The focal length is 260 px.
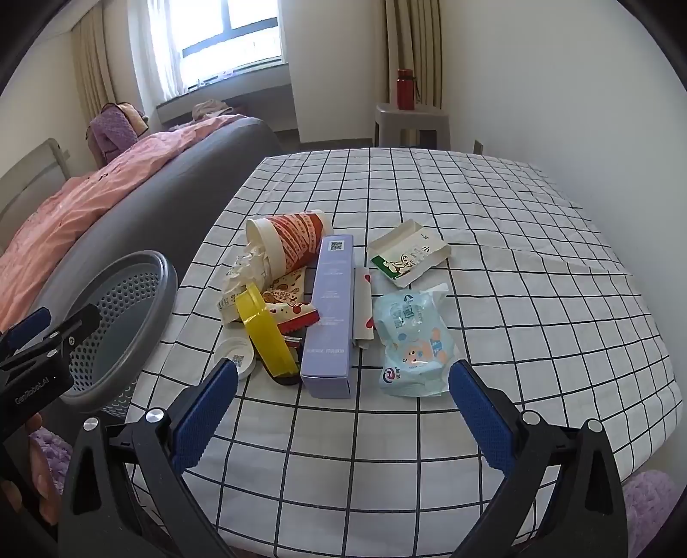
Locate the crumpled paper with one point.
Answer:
(241, 274)

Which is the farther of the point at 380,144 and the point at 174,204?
the point at 380,144

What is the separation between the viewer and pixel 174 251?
55.8cm

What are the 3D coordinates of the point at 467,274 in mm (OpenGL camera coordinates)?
(137, 14, -271)

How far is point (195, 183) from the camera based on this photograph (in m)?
0.619

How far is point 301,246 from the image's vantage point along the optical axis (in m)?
0.257

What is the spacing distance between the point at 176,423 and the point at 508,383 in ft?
0.758

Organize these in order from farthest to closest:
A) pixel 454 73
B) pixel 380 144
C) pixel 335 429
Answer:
pixel 454 73, pixel 380 144, pixel 335 429

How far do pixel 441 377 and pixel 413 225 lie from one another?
0.596ft

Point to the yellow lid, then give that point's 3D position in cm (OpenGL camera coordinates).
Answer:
(266, 330), at (-4.9, -2.7, -16.2)

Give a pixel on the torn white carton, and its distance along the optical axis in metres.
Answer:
(408, 253), 0.264 metres

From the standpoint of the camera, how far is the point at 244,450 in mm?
163

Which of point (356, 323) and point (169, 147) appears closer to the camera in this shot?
point (356, 323)

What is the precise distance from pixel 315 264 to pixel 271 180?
0.266m

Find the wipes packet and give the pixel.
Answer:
[414,343]

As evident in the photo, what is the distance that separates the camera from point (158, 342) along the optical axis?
23.0 cm

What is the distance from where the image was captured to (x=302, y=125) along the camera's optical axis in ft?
5.816

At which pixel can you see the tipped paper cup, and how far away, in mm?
(292, 244), 250 mm

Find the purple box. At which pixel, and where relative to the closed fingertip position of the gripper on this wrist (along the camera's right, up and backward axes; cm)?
[332, 309], offset (-1.0, 2.0, -7.0)

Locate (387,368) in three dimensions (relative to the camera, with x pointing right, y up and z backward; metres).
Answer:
(0.033, -0.060, -0.188)

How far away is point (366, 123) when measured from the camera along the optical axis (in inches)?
67.62

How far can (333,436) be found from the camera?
0.565ft

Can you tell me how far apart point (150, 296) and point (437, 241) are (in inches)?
18.29
